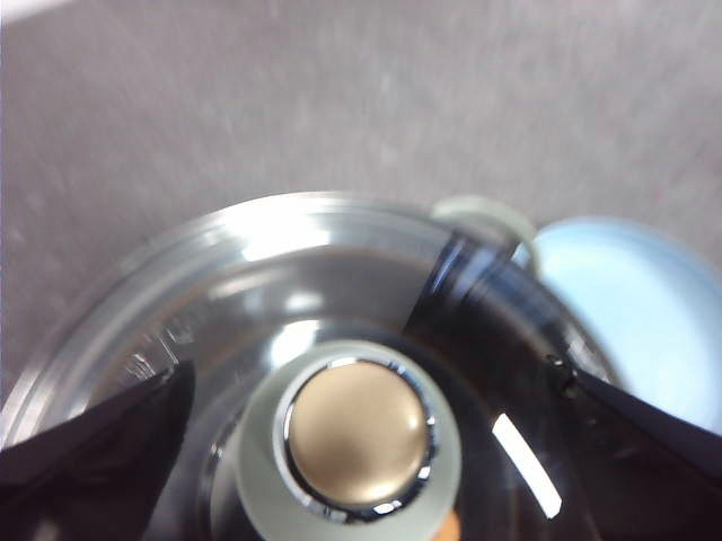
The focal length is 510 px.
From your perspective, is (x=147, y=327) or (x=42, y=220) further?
(x=42, y=220)

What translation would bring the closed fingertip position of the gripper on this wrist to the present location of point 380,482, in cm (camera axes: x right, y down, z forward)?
(0.3, 3.0, 0.6)

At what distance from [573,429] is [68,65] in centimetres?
52.4

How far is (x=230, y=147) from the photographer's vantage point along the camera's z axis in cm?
43.7

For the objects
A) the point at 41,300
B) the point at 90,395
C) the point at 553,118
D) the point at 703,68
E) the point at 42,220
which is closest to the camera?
the point at 90,395

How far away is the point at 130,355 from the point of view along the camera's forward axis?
21.3cm

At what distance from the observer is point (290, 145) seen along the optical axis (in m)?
0.445

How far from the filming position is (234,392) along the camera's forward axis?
26.5cm

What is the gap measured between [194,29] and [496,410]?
460 mm

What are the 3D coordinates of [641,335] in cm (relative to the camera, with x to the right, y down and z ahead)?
(20.3, 4.8, 38.6)

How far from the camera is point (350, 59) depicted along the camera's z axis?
20.13 inches

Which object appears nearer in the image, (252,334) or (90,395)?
(90,395)

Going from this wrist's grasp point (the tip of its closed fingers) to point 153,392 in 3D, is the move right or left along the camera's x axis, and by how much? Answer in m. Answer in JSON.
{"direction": "left", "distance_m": 0.046}

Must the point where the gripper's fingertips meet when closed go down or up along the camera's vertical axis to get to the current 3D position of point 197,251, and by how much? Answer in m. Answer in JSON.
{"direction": "up", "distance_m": 0.036}

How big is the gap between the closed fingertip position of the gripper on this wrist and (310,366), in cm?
2.9

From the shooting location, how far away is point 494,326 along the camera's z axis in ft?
0.843

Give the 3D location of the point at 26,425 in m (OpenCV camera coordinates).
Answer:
(-0.124, 0.056, 0.185)

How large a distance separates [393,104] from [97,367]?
14.45 inches

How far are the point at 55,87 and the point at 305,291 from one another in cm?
35.4

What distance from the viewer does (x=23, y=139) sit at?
42.1 centimetres

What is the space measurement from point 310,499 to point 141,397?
0.055 m

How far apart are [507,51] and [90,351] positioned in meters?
0.500

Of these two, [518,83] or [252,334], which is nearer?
[252,334]

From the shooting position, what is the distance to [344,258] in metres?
0.256

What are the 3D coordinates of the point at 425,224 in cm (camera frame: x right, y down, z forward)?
(2.8, -2.3, 25.4)

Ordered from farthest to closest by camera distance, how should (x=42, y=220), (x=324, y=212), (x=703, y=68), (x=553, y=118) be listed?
(x=703, y=68) > (x=553, y=118) > (x=42, y=220) > (x=324, y=212)

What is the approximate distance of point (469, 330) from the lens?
0.873 feet
